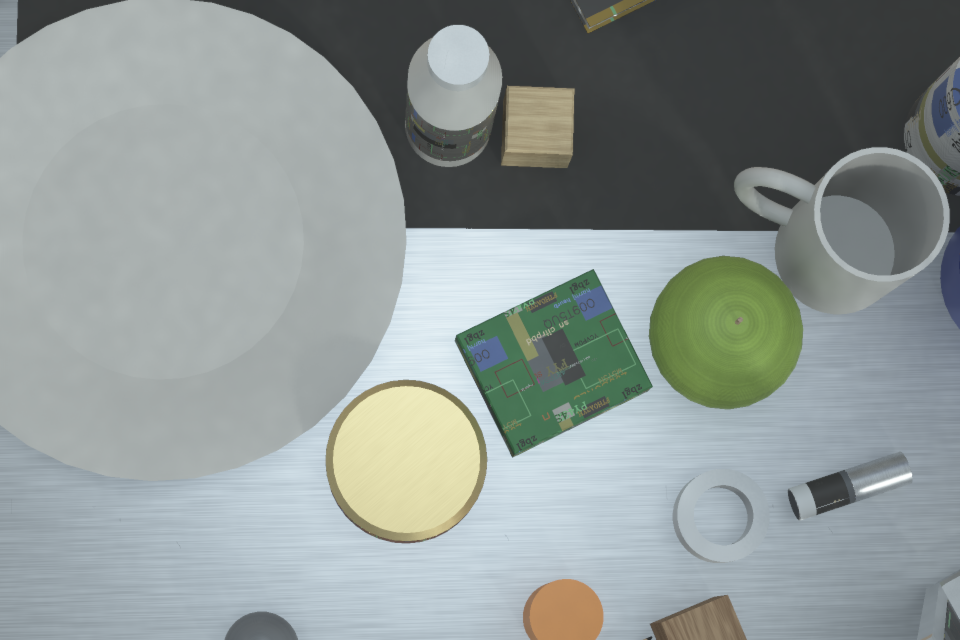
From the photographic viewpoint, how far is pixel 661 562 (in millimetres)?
1199

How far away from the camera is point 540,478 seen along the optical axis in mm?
1203

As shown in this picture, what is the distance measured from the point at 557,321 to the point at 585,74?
14.6 cm

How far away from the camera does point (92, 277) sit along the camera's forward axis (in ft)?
3.94

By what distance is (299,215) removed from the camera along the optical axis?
1.21m

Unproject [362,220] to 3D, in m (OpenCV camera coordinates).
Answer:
(-0.064, -0.054, 1.204)

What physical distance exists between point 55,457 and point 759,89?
0.43 meters

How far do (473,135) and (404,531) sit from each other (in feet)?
0.69

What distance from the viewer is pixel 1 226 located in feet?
3.94

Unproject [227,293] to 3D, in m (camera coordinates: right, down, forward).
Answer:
(-0.137, -0.014, 1.205)

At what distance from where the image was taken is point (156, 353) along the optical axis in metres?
1.20

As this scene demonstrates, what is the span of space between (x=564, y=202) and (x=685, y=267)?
86mm

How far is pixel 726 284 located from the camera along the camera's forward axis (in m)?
1.15

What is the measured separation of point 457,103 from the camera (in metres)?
1.11

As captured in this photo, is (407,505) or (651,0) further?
(651,0)
